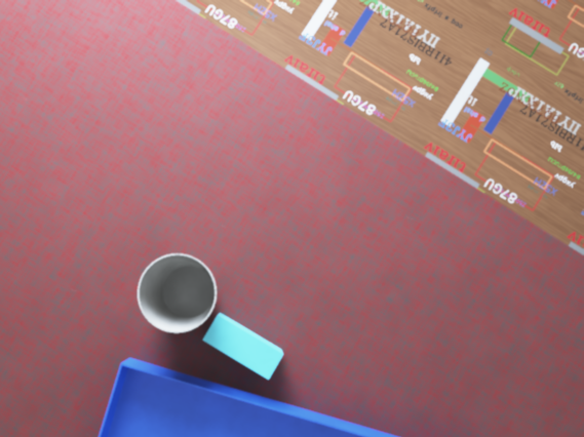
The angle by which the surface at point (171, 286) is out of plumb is 90°.
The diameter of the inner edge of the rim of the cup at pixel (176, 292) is 7 centimeters.
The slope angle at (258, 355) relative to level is 0°.
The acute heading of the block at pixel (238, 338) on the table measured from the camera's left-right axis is 30°.
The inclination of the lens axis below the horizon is 82°.
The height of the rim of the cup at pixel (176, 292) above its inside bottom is 8 centimeters.
